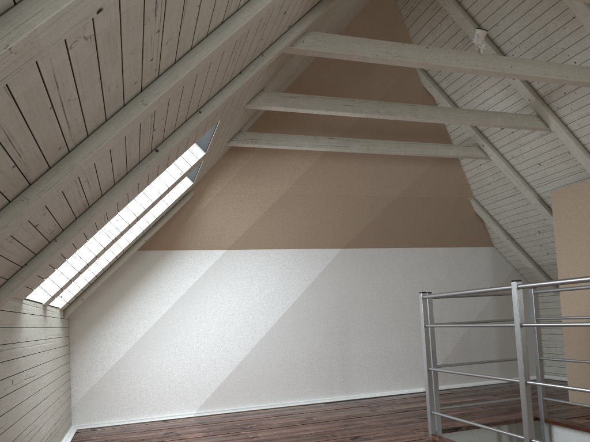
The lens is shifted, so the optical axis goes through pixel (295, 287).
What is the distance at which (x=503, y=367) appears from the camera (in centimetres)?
481

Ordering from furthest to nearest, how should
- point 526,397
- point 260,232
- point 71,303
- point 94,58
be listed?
1. point 260,232
2. point 71,303
3. point 526,397
4. point 94,58

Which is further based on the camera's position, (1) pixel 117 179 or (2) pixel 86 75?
(1) pixel 117 179

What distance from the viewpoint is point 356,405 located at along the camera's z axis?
13.1 feet

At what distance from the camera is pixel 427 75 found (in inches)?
147

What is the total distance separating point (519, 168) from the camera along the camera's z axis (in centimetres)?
388

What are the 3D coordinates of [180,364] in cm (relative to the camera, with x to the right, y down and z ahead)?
(-88, 60, 391)

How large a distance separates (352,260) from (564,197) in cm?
169

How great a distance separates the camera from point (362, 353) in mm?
4381

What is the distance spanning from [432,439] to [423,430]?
0.76 ft

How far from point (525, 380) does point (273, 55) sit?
1748 millimetres

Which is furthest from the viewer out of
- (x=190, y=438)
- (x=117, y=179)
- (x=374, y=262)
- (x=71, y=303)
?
(x=374, y=262)

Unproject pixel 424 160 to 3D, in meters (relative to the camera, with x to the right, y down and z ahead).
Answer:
(1.07, -1.04, 4.16)

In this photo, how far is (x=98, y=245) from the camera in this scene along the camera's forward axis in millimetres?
2737

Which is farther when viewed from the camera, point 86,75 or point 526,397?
point 526,397

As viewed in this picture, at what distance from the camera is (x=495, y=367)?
4781mm

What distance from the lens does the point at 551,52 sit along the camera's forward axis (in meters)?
2.99

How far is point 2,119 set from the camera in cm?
88

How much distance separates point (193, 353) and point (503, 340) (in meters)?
2.92

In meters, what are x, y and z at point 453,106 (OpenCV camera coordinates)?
(1.18, -1.35, 3.78)

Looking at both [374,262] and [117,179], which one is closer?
[117,179]

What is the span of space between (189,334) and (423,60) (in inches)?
101

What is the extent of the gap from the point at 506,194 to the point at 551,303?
131cm
